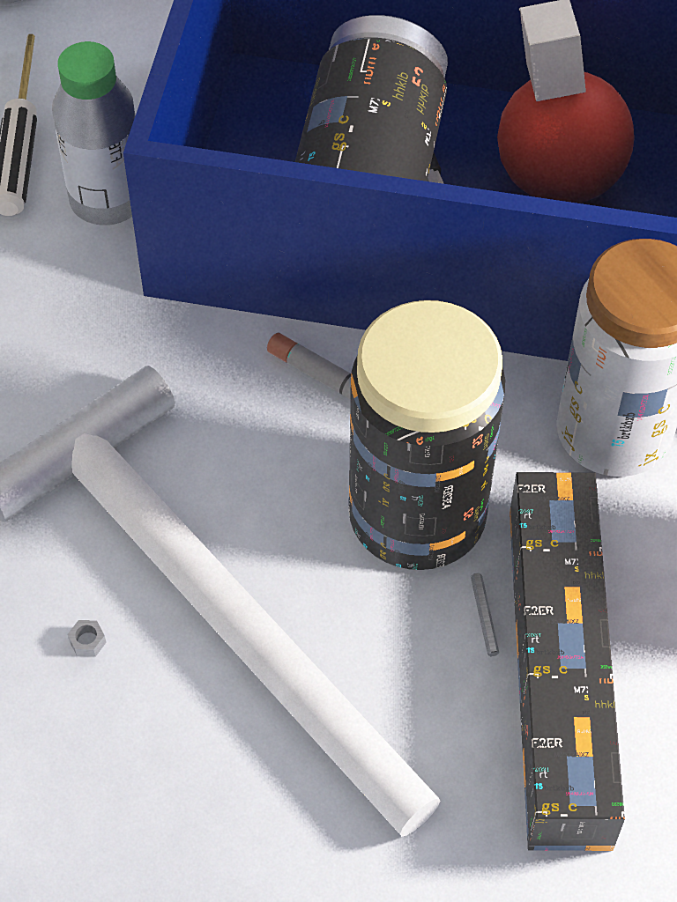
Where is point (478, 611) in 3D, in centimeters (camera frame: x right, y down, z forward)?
(7.0, 8.1, 91.9)

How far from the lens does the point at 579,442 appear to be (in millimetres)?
948

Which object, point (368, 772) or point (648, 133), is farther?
point (648, 133)

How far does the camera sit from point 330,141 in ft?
3.17

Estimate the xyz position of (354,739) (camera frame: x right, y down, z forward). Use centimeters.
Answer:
(0.8, 13.6, 85.7)

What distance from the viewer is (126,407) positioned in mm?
957

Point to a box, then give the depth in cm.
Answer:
(564, 665), 86.0 cm

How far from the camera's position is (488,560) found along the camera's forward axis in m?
0.94

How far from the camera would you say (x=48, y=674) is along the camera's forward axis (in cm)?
90.3

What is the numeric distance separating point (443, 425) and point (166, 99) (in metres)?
0.26

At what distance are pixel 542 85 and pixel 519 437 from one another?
7.59 inches

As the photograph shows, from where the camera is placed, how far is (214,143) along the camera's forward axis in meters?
1.08

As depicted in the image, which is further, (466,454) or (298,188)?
(298,188)

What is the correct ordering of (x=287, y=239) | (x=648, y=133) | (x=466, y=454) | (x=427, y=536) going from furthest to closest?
(x=648, y=133) → (x=287, y=239) → (x=427, y=536) → (x=466, y=454)

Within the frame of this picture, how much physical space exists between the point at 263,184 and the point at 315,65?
0.715 ft

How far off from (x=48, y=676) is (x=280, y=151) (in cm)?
35.7

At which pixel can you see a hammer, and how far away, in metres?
(209,584), 0.901 metres

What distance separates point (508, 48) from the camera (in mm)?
1077

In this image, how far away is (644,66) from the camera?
42.08 inches
